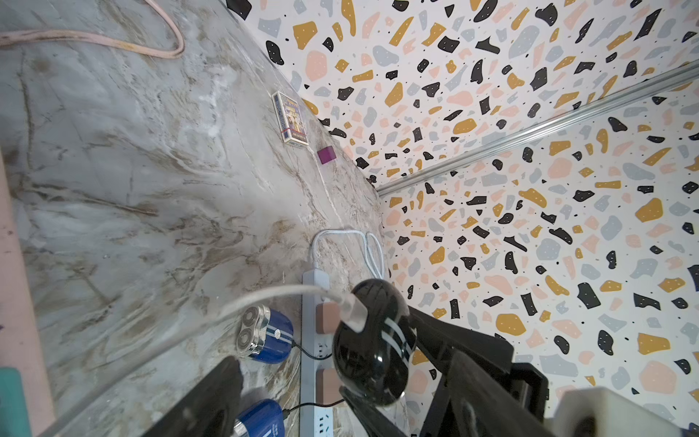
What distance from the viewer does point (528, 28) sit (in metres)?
0.512

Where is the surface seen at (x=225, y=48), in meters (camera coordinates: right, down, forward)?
(-0.185, -0.260, 0.381)

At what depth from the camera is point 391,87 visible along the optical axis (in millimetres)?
597

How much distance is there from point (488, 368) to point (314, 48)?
0.574 metres

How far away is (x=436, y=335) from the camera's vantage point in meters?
0.166

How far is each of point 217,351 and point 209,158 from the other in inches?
8.31

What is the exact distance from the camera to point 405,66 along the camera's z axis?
55.5cm

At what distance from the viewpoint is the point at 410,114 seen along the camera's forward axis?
0.671 meters

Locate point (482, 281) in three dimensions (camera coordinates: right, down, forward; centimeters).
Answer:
(39.9, 14.6, 70.8)

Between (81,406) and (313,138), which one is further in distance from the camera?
(313,138)

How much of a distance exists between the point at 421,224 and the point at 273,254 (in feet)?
2.014

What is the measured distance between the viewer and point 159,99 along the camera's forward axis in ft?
0.879

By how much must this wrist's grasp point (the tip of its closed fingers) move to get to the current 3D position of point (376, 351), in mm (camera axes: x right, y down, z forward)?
(14, 1, 13)

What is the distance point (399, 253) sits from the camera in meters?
0.859

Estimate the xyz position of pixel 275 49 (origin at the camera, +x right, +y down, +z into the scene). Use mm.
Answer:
(-142, -339, 500)

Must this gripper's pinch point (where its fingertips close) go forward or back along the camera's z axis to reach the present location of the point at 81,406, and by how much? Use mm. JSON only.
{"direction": "forward", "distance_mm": 70}

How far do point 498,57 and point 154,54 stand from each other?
65.8 centimetres

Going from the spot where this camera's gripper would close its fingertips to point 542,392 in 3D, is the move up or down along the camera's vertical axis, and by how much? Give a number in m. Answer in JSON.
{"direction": "down", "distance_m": 0.044}

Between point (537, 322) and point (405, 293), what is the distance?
1.133 feet

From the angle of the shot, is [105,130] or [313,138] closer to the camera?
[105,130]

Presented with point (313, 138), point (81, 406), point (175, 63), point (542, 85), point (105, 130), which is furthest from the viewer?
point (542, 85)

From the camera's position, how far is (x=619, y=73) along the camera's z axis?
62.5 cm

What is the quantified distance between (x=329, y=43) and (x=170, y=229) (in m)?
0.457

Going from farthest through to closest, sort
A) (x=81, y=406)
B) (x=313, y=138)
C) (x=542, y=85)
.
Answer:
(x=542, y=85)
(x=313, y=138)
(x=81, y=406)

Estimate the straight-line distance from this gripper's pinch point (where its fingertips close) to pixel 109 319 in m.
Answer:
0.207

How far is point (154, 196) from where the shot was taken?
240mm

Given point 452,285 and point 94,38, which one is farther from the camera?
point 452,285
